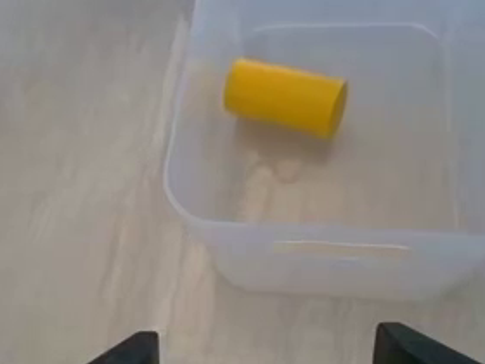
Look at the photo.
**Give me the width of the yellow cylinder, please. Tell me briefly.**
I'd put it at 3 centimeters.

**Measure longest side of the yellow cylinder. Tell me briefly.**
About 6 centimeters.

